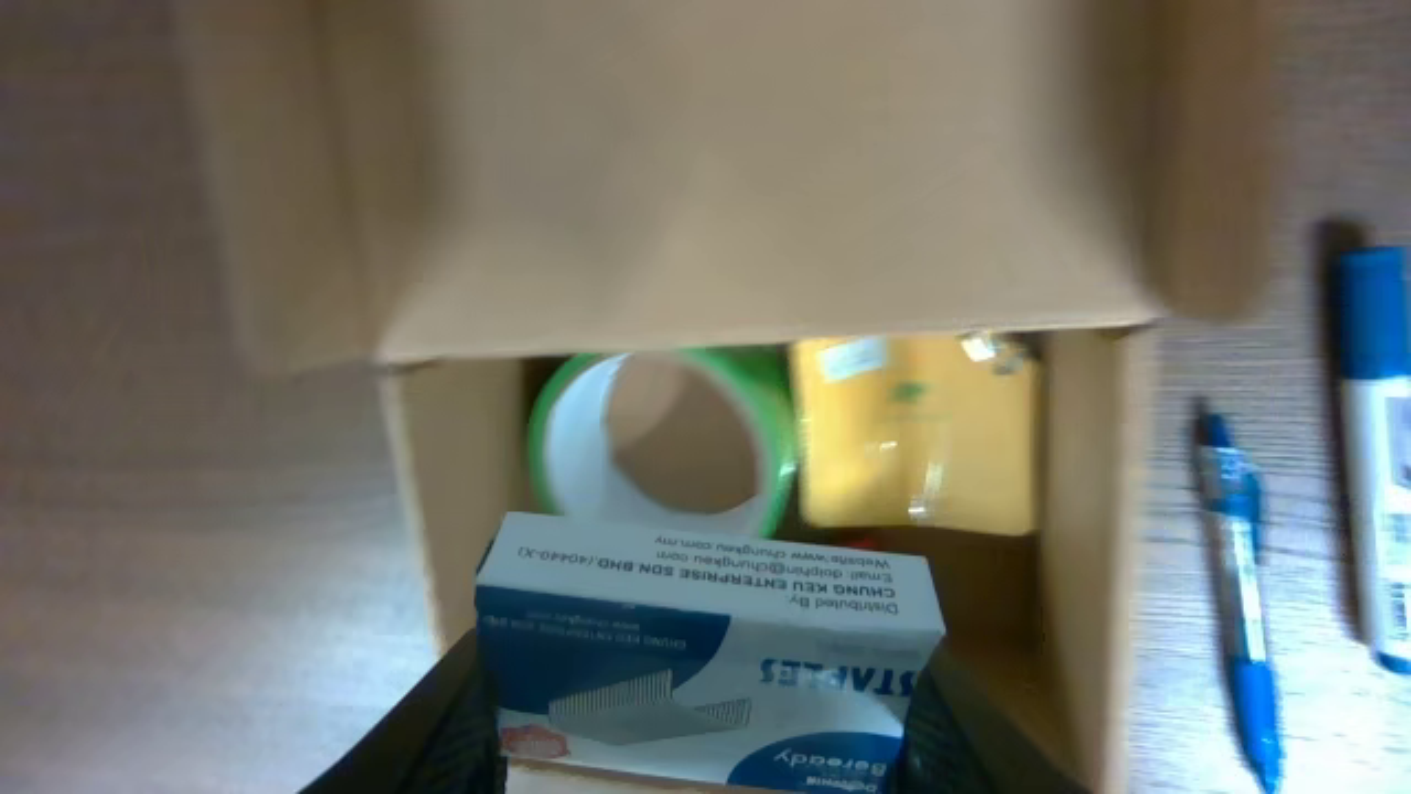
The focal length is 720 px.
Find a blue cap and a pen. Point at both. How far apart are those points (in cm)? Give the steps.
Blue cap: pixel (1374, 342), depth: about 20.9 cm
Pen: pixel (1226, 473), depth: about 23.4 cm
Difference in the image plane: about 4.8 cm
Depth difference = 23.4 - 20.9 = 2.5 cm
Distance = sqrt(difference in the image plane^2 + depth difference^2) = sqrt(4.8^2 + 2.5^2) = 5.4 cm
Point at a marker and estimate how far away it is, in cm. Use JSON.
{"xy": [1370, 279], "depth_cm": 20.6}
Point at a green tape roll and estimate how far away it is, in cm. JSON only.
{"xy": [585, 488], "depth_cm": 26.6}
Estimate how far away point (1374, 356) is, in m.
0.210
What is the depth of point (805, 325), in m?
0.166
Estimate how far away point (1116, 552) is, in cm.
16.0
